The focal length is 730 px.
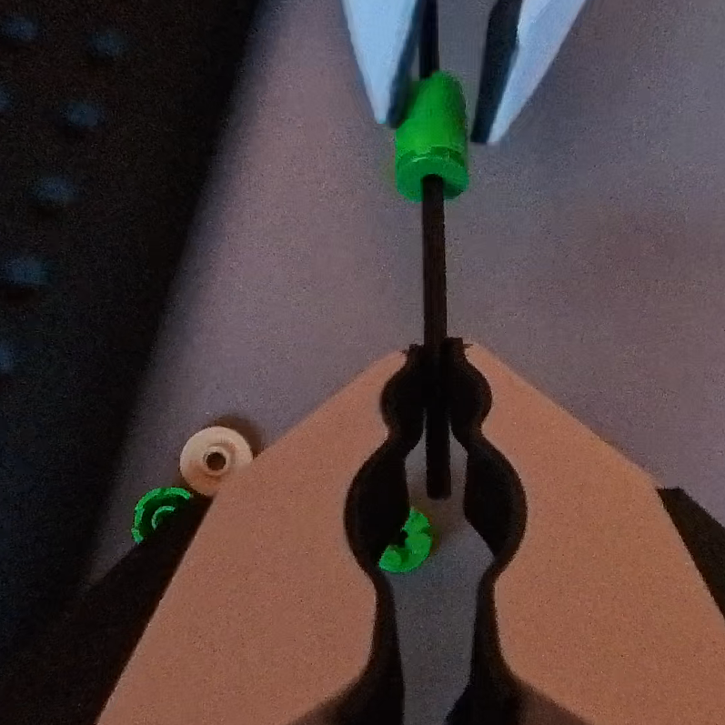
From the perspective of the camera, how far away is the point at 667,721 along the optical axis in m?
0.062

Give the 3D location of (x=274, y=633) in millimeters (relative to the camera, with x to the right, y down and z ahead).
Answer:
(-9, 29, 76)

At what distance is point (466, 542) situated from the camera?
6.94 inches

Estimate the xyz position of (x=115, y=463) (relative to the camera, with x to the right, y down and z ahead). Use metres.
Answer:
(-0.060, 0.027, 0.189)

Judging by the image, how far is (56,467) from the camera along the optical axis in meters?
0.173

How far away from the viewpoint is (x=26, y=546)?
167 millimetres

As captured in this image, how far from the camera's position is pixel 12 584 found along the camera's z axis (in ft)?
0.538

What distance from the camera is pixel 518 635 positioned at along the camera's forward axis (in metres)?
0.073

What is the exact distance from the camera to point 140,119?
0.649 ft

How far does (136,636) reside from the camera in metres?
0.078

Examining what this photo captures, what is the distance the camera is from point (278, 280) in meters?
0.203
